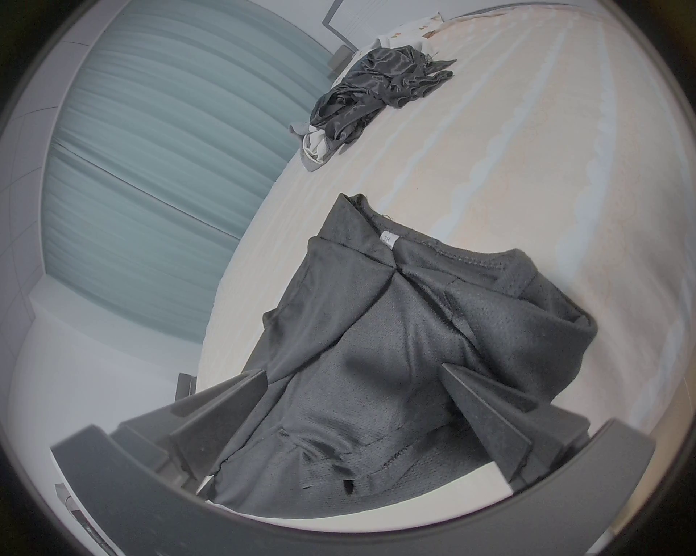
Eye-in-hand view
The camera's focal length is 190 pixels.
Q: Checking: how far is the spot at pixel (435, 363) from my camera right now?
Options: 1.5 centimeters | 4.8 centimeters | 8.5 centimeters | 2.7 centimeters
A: 8.5 centimeters
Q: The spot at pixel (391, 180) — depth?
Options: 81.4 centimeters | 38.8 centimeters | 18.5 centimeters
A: 18.5 centimeters
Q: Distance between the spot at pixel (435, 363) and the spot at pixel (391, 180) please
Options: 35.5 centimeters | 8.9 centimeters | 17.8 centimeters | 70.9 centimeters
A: 17.8 centimeters
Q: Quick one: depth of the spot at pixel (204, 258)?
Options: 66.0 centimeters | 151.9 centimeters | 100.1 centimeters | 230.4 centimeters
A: 151.9 centimeters
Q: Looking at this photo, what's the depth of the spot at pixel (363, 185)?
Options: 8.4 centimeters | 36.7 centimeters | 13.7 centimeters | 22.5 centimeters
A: 22.5 centimeters
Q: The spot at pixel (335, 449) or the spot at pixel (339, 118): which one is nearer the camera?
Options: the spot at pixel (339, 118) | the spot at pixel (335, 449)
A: the spot at pixel (335, 449)
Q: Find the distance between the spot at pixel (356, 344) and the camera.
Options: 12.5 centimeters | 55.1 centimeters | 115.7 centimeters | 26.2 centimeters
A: 12.5 centimeters
